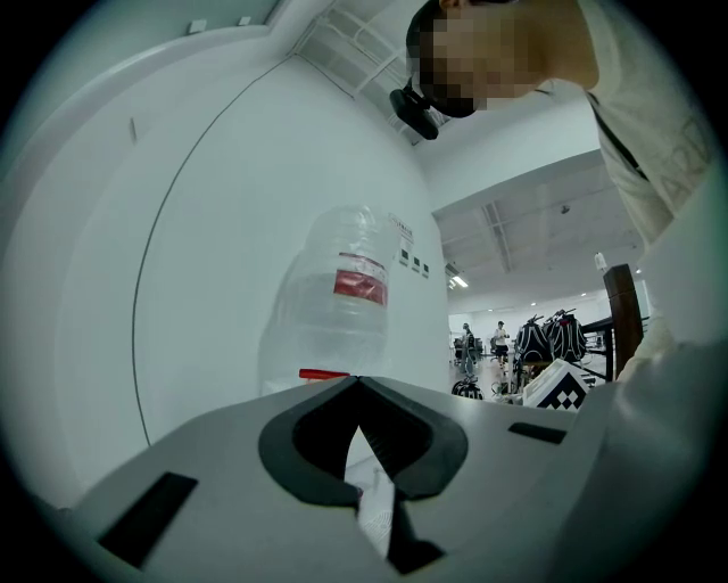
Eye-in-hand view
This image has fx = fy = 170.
Query: Estimate the distance that separates the point at (419,308) and the bottle located at (341,301). In cm, please.
Result: ~79.7 cm
Query: Tell me how much more distant the point at (486,247) is than the point at (491,180). In cm, please.
Result: ~276.0 cm
Query: Which is closer: the point at (419,308), the bottle located at (341,301)?
Result: The bottle located at (341,301)
Query: How far do you reckon the point at (486,247) is from the point at (316,306)? In cm, please.
Result: ~503.3 cm
